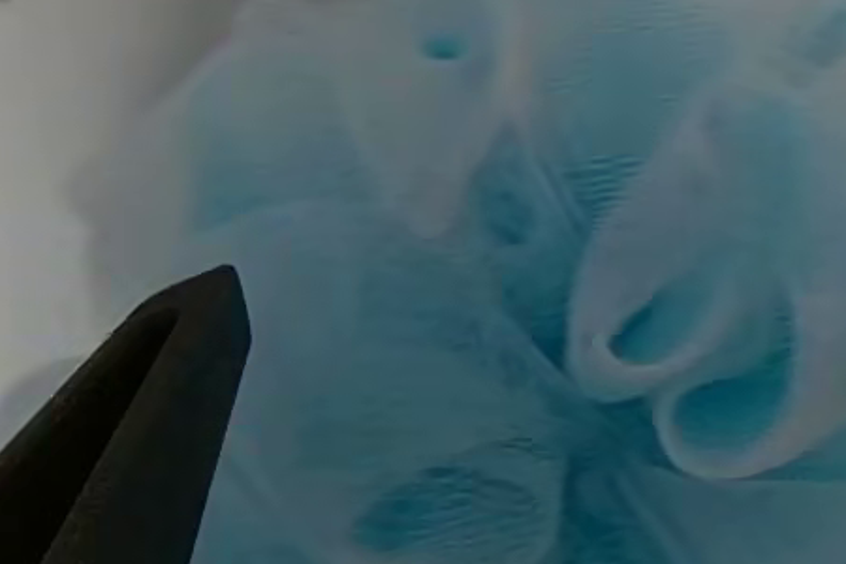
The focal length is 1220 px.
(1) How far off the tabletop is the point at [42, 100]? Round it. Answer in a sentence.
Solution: It's 0cm up.
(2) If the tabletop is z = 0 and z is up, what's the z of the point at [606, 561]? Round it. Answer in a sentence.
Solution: Its height is 11cm.
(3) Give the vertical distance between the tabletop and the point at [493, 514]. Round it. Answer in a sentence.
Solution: It's 11cm up.
